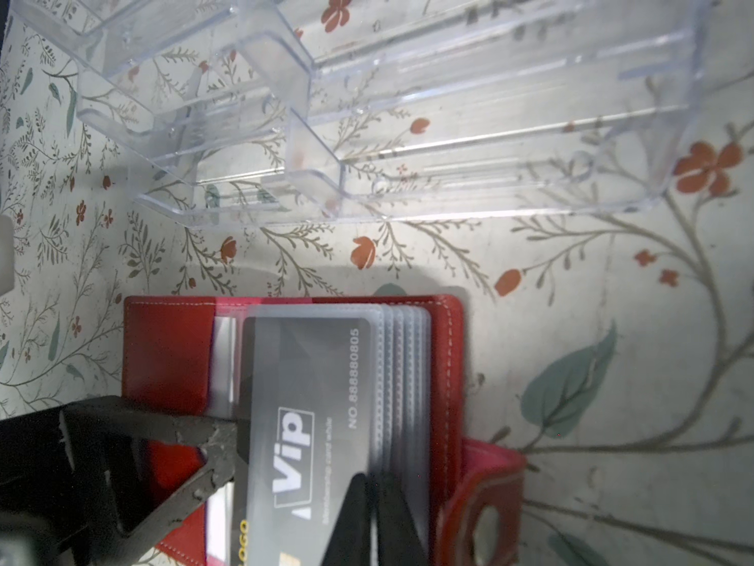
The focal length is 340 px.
In image coordinates, is the dark credit card located at (310, 376) located right or left of the red card holder located at (470, 488)?
Answer:
left
In this photo, would you say the red card holder located at (470, 488) is down or up from the dark credit card located at (310, 376)?
Answer:
down
